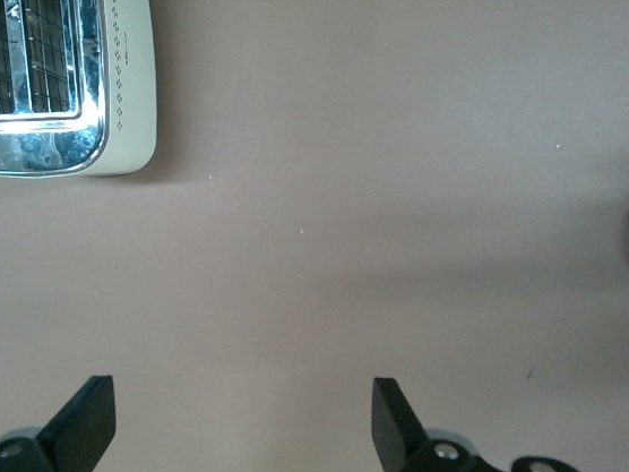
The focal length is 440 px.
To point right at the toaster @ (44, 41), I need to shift 20.9cm to the left and 22.9cm up.
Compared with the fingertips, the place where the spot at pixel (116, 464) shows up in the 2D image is lower.
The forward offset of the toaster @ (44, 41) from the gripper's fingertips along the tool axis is 27.8cm.
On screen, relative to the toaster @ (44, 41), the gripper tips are lower.
